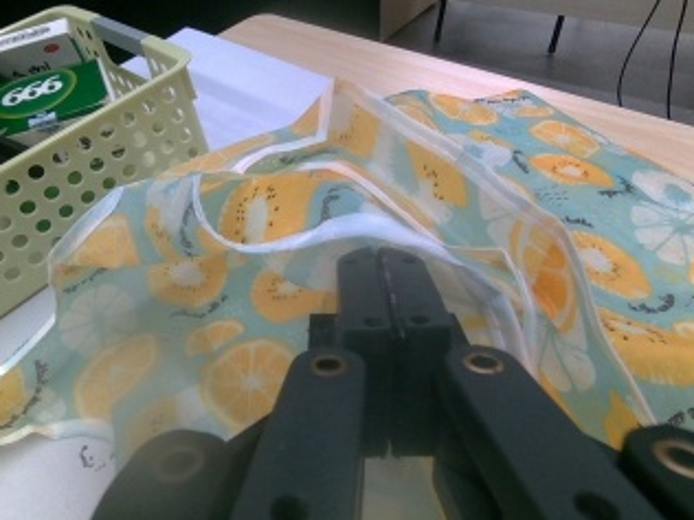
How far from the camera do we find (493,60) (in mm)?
1627

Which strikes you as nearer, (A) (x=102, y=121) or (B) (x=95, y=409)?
(B) (x=95, y=409)

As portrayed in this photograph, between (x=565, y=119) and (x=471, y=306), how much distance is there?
225mm

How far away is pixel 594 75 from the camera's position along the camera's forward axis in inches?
58.36

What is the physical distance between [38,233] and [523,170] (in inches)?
11.04

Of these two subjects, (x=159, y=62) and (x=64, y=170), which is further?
(x=159, y=62)

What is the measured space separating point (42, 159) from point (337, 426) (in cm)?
26.3

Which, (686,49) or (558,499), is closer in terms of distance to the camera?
(558,499)

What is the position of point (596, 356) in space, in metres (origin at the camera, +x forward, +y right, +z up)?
(0.166, 0.086, -0.033)

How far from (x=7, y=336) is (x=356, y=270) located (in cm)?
25.9

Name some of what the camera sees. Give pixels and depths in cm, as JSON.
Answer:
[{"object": "basket", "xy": [1, 218], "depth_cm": 25.2}]

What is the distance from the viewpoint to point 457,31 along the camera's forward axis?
5.863ft

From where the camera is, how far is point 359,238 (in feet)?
0.520

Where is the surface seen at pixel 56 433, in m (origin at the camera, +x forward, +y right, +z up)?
(0.217, -0.136, -0.081)

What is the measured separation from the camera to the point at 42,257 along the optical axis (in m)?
0.278

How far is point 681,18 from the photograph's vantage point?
1.143m

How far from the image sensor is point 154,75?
33.3 cm

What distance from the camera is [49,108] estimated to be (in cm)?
27.8
